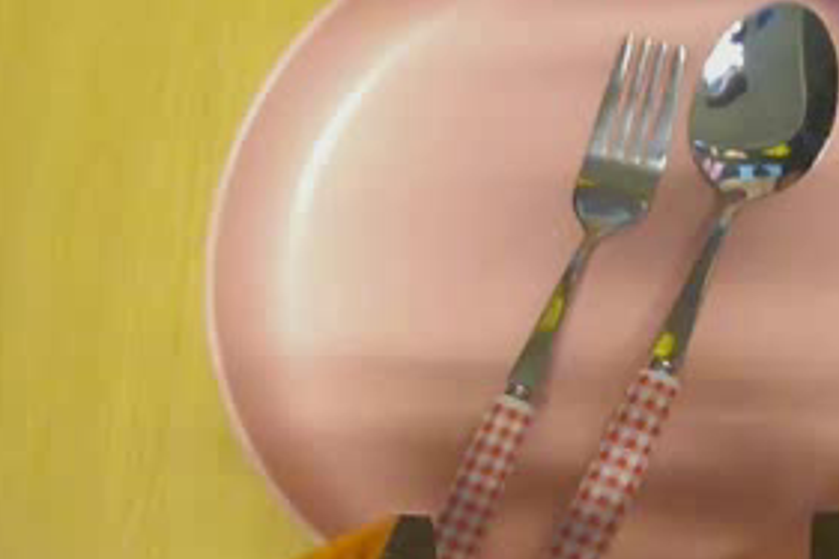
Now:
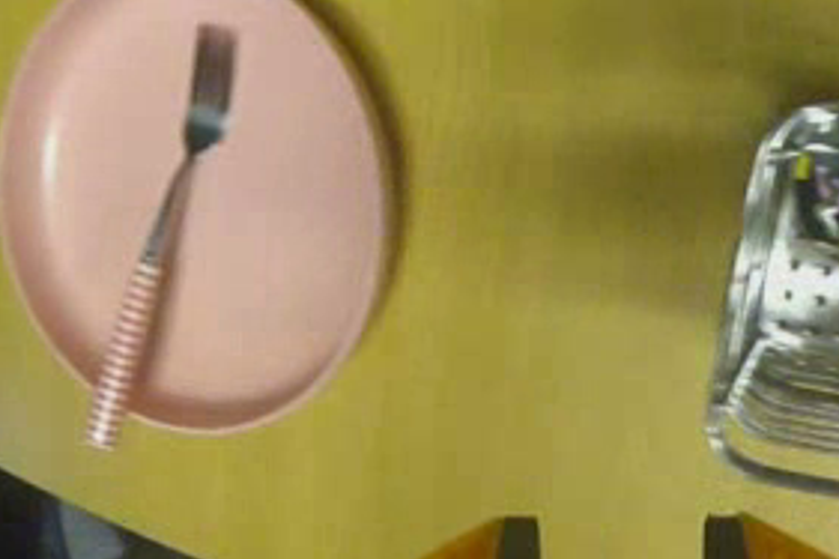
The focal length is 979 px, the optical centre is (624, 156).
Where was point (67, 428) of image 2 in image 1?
out of view
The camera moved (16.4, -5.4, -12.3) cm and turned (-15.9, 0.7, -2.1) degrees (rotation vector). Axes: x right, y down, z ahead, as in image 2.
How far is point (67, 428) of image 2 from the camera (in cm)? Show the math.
In image 1: out of view, so can't triangulate
Estimated depth ≈ 40.7 cm
